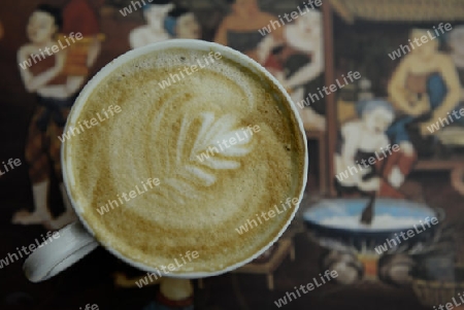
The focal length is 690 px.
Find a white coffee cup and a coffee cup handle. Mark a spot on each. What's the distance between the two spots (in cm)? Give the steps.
White coffee cup: at (81, 229), depth ≈ 27.5 cm
Coffee cup handle: at (59, 252), depth ≈ 26.4 cm
Offset across the image ≈ 1.0 cm
Depth offset = 27.5 - 26.4 = 1.1 cm
Straight-line distance = sqrt(offset across the image^2 + depth offset^2) = sqrt(1.0^2 + 1.1^2) = 1.5 cm
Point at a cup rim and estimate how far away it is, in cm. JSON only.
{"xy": [197, 47], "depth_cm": 28.4}
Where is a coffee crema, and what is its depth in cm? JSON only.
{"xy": [177, 164], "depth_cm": 28.0}
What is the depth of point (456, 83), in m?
0.349
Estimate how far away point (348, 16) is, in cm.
34.9
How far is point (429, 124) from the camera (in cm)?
34.8
